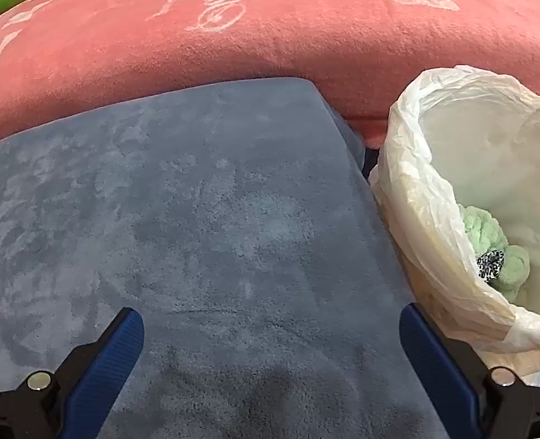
distance from camera to the pink blanket at <269, 15>	300 mm
d(the pink blanket at <269, 15>, the blue-grey blanket at <135, 239>)	248 mm
nearer of the surface at <253, 360> and the surface at <388, 226>	the surface at <253, 360>
depth to the surface at <495, 381>	62 mm
d(the surface at <253, 360>, the surface at <38, 265>)	173 mm
farther item, the blue-grey blanket at <135, 239> vs the surface at <115, 368>	the blue-grey blanket at <135, 239>
the surface at <38, 265> distance from viewpoint	213 mm
